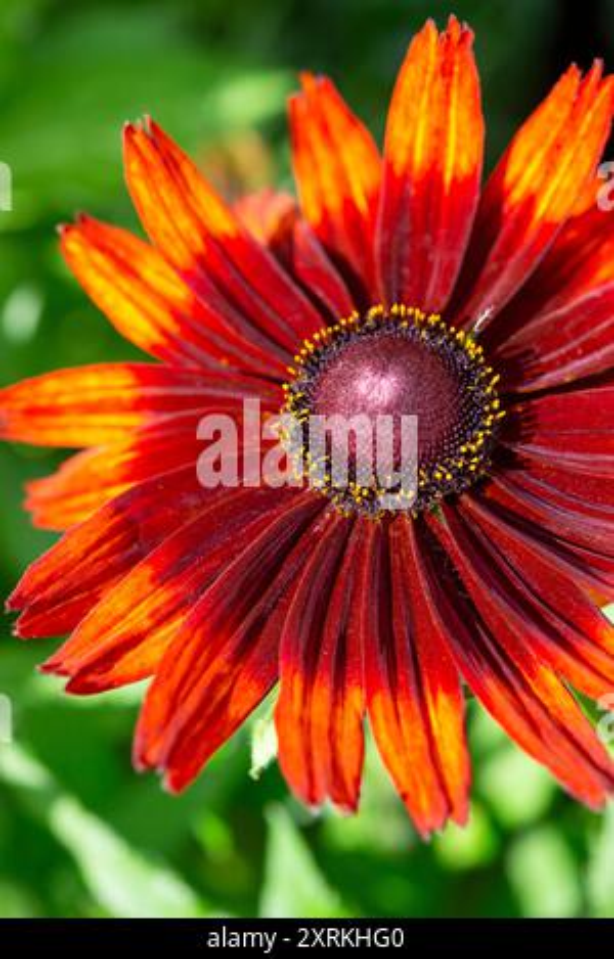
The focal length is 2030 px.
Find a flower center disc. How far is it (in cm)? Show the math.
Pixel: (391, 397)
Edges: (285, 389), (496, 426)
Size in the image = sqrt((496 - 285)**2 + (426 - 389)**2) = 214 px
Real size ~ 2.3 cm
Distance from the camera = focal length * real size / size in the image = 2030 * 2.3 / 214 = 21.8 cm
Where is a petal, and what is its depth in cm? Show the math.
Pixel: (414, 694)
Edges: (393, 526), (434, 829)
Size in the image = sqrt((434 - 393)**2 + (829 - 526)**2) = 306 px
Real size ~ 3.1 cm
Distance from the camera = focal length * real size / size in the image = 2030 * 3.1 / 306 = 20.6 cm
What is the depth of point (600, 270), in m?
0.221
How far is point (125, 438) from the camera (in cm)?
22.9
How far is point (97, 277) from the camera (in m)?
0.232
